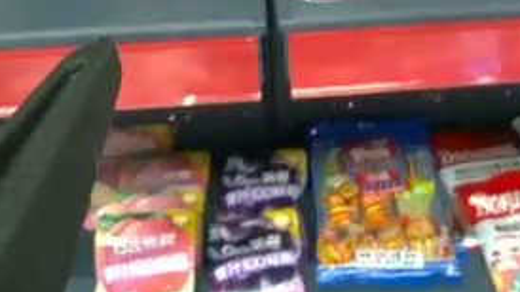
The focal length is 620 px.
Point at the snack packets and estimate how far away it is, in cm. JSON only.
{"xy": [357, 203], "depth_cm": 74.8}
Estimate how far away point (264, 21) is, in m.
0.378
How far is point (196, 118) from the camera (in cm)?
82.3
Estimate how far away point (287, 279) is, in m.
0.693
